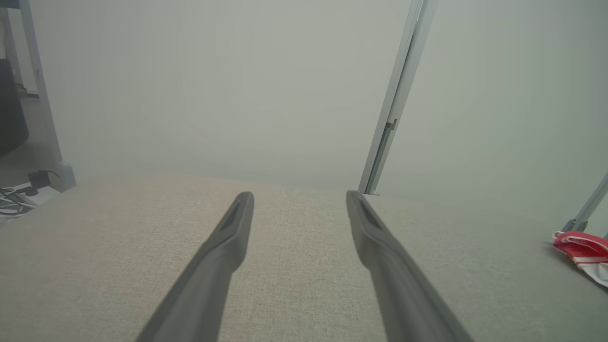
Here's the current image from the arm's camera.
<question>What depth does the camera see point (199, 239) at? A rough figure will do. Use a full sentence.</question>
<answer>In this image, the depth of point (199, 239) is roughly 29cm.</answer>
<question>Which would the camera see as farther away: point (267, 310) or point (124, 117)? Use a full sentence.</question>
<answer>Comparing point (124, 117) and point (267, 310), the more distant object is point (124, 117).</answer>
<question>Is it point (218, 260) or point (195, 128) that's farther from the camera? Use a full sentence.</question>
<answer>Measured from the camera, the farther of point (218, 260) and point (195, 128) is point (195, 128).</answer>
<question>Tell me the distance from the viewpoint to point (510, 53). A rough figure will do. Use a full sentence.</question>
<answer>The z-distance from the camera to point (510, 53) is 65cm.</answer>
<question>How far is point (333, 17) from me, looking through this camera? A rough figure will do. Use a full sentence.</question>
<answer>The camera's distance to point (333, 17) comes out to 58cm.</answer>
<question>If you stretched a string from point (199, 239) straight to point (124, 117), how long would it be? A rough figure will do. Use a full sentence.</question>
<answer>The vector from point (199, 239) to point (124, 117) has a length of 56cm.</answer>
